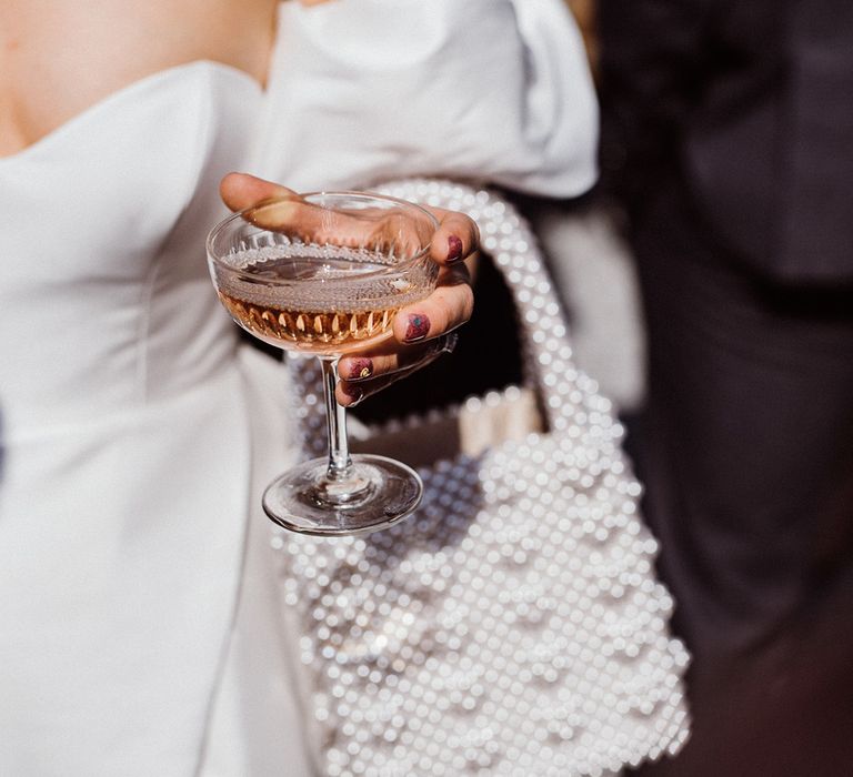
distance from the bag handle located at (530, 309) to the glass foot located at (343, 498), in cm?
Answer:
Approximately 13.5 centimeters.
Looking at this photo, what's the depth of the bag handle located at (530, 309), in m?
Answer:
Approximately 0.703 meters.
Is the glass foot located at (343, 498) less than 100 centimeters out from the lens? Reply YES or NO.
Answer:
YES.
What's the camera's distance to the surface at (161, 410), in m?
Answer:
Approximately 0.717 meters.
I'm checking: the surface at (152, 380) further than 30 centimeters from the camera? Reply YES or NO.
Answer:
YES.
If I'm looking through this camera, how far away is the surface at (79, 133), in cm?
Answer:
Approximately 66.0 centimeters.
